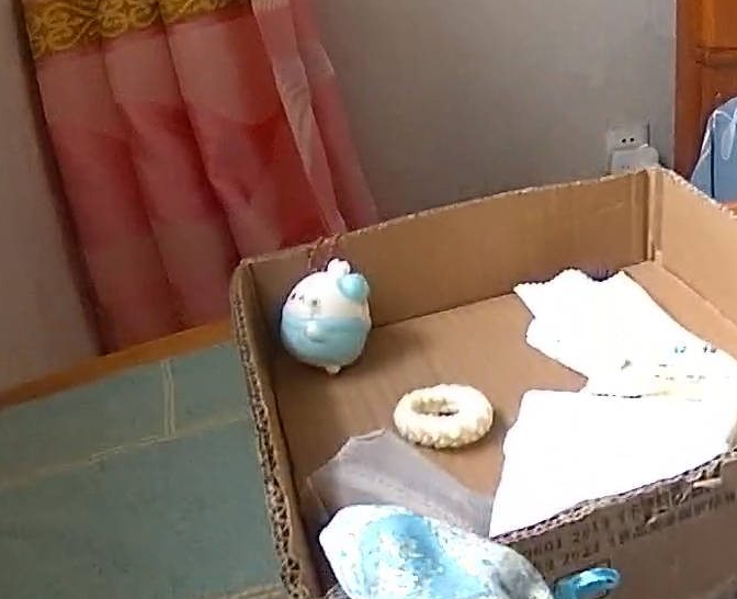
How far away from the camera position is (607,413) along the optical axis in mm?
333

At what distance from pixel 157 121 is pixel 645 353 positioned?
23.54 inches

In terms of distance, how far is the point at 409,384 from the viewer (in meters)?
0.407

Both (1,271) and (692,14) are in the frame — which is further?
(692,14)

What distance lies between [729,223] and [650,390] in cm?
10.8

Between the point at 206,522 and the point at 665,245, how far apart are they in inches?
11.96

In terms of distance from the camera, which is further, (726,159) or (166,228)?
(726,159)

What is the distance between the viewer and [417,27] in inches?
48.60

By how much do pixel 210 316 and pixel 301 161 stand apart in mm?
195

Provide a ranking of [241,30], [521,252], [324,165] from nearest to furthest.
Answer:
[521,252] < [241,30] < [324,165]

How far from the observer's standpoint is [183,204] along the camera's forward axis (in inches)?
33.42

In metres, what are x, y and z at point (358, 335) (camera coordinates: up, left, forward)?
(-0.018, 0.005, 0.412)

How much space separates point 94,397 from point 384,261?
0.189 m

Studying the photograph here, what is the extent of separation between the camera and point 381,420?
0.383 m

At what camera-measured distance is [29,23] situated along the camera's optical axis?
74.9 centimetres

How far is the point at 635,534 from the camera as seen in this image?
0.235 meters

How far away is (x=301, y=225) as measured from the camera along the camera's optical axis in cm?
92.2

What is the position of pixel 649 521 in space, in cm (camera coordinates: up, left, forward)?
(-6.7, -8.6, 23.4)

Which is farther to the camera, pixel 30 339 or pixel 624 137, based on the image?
pixel 624 137

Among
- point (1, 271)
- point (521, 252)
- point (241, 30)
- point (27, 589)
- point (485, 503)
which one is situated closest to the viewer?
point (485, 503)

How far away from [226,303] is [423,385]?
0.522m

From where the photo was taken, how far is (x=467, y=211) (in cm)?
44.8

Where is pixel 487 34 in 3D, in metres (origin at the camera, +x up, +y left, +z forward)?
(0.431, -0.176, 1.264)
